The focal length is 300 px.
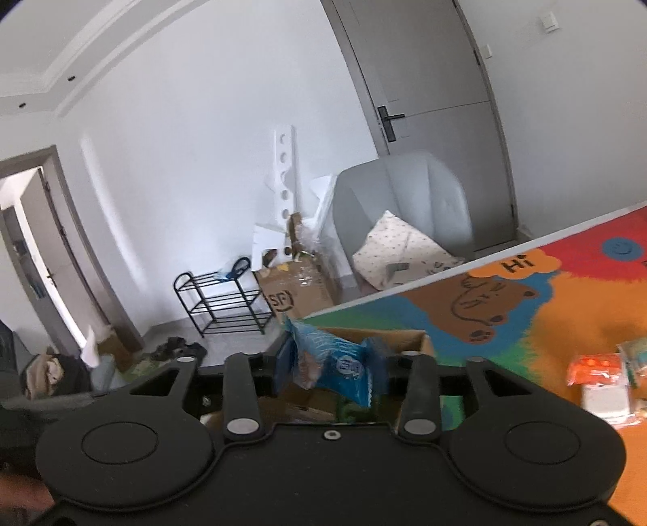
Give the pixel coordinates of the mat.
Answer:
(566, 324)

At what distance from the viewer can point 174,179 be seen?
6.012 feet

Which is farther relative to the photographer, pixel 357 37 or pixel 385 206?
pixel 357 37

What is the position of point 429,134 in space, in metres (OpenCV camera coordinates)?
(0.591, -0.817, 1.665)

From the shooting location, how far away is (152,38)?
4.564ft

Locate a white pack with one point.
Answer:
(607, 399)

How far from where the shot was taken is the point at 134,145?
1.73 metres

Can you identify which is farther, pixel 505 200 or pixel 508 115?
pixel 505 200

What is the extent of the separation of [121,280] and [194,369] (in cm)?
271.9

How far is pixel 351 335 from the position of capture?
0.27 m

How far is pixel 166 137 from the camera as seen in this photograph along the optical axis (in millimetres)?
1713

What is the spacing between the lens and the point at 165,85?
1.56 metres

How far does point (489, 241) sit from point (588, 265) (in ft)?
5.66

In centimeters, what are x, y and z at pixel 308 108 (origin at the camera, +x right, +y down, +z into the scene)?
(-14.6, -95.6, 163.9)

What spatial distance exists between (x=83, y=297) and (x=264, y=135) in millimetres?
2067

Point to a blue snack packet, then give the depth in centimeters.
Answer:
(336, 364), 12.6 centimeters

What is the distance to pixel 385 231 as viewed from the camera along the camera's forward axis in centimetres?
100.3

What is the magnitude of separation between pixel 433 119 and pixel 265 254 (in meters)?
1.32

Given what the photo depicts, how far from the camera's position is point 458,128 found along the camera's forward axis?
163.1 centimetres

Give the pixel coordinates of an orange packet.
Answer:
[595,368]
